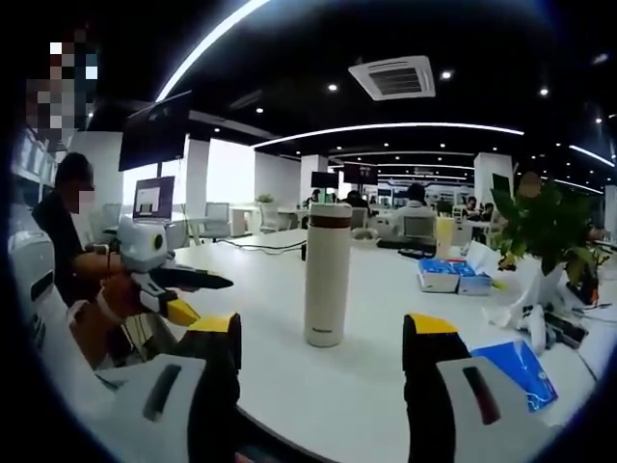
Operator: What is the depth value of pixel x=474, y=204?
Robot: 337.7 centimetres.
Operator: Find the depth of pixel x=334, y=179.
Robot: 452.5 centimetres.
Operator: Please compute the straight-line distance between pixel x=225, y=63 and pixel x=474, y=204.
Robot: 525.0 centimetres.
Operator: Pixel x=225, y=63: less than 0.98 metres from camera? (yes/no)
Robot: No.
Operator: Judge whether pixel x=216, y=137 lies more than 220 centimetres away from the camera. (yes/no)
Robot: Yes.
